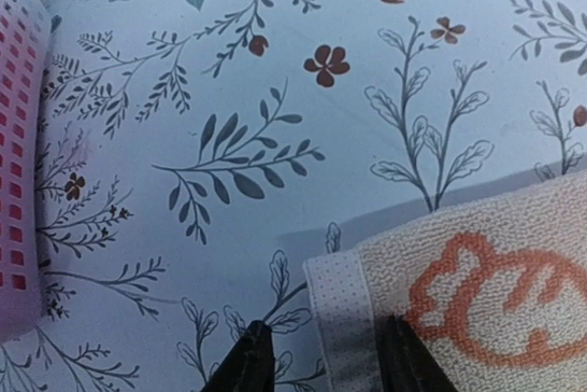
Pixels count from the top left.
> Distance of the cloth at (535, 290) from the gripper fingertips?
About 5.9 cm.
